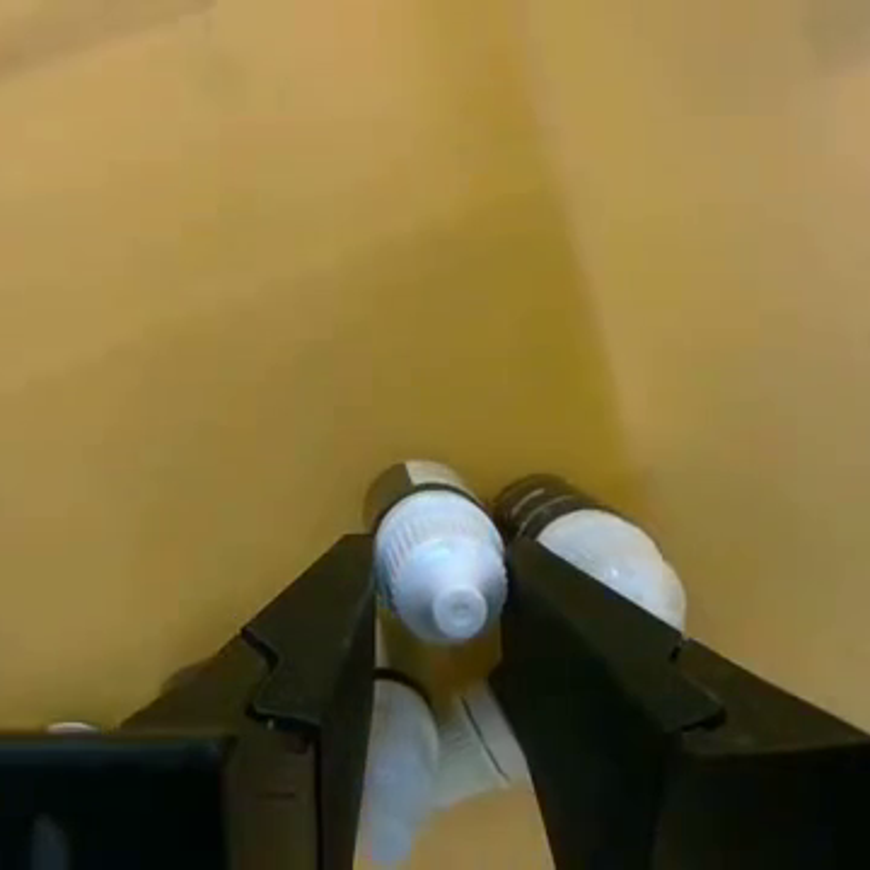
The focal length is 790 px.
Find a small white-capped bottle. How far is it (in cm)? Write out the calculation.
Location: (438, 564)
Edges: (375, 562), (502, 541)
Apparent size = √((502 - 375)² + (562 - 541)²) = 129 px
Real size ≈ 1.6 cm
Distance from the camera = focal length · real size / apparent size = 790 · 1.6 / 129 = 9.8 cm
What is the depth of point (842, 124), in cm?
13.1
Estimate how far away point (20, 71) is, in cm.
12.1
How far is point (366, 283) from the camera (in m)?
0.130
